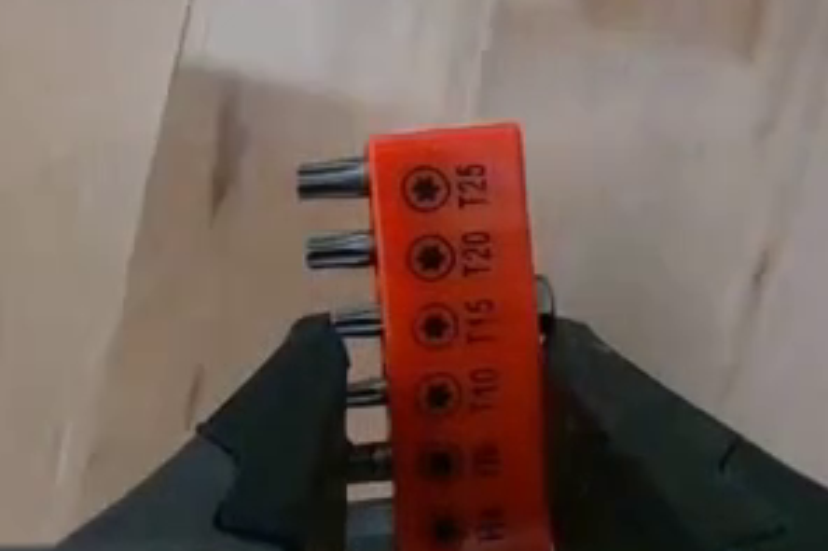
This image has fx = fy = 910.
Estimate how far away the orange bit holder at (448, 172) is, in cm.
10.1
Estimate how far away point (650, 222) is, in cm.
13.7
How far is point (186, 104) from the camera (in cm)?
12.6
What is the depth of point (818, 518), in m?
0.062
